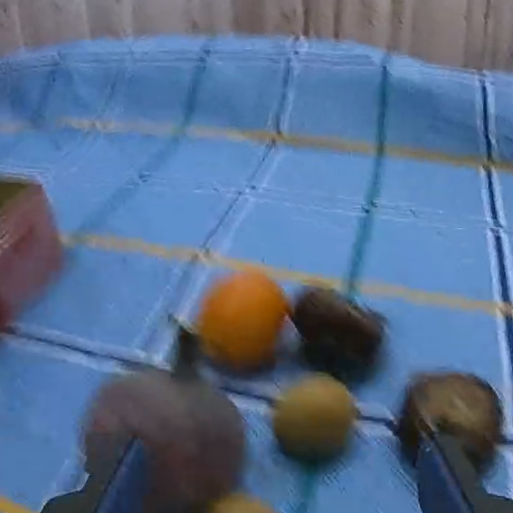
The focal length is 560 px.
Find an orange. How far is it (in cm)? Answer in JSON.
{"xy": [245, 308], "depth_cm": 21.2}
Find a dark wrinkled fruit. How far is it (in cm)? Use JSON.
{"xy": [446, 403], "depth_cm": 17.9}
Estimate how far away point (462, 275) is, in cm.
27.0
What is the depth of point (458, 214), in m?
0.319
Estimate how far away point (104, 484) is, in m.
0.093
